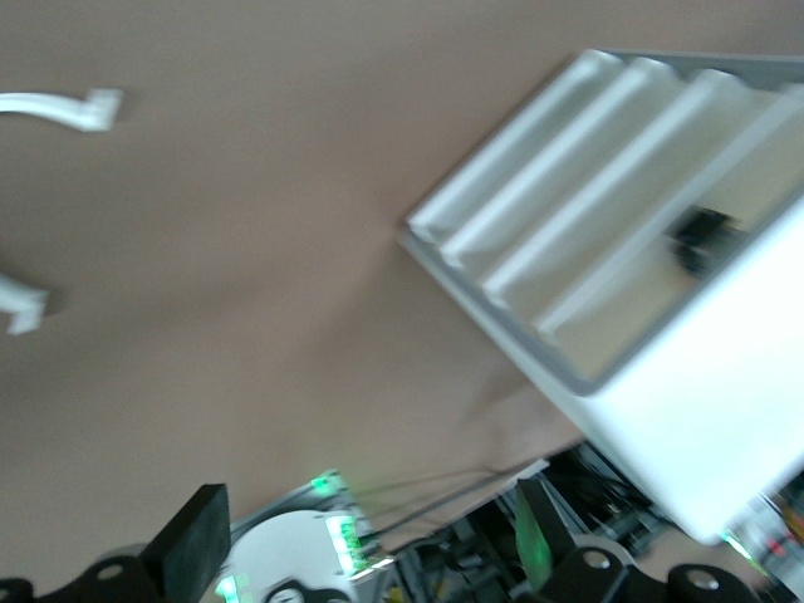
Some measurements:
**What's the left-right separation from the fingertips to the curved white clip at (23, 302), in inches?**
Left: 11.2 in

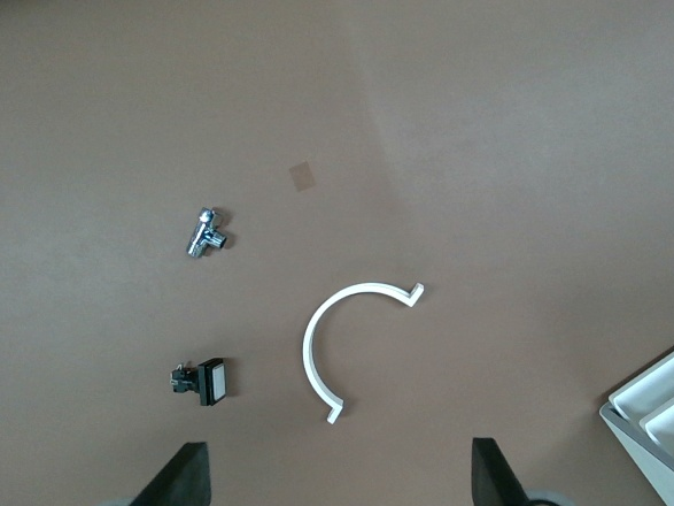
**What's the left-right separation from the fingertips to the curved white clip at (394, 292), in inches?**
Right: 1.5 in

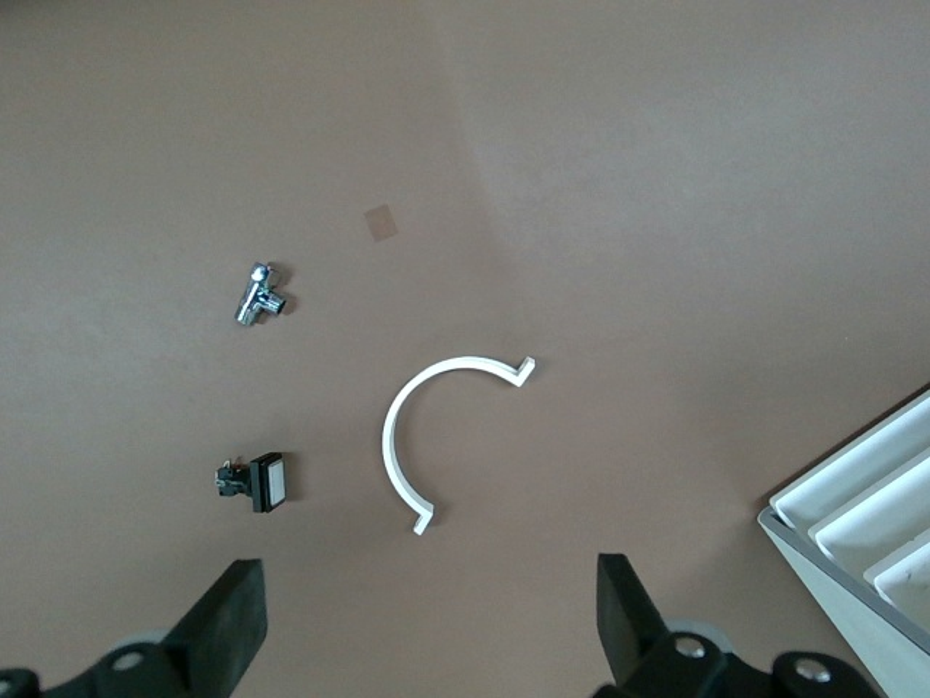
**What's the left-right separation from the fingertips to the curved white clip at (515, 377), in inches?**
Right: 2.0 in

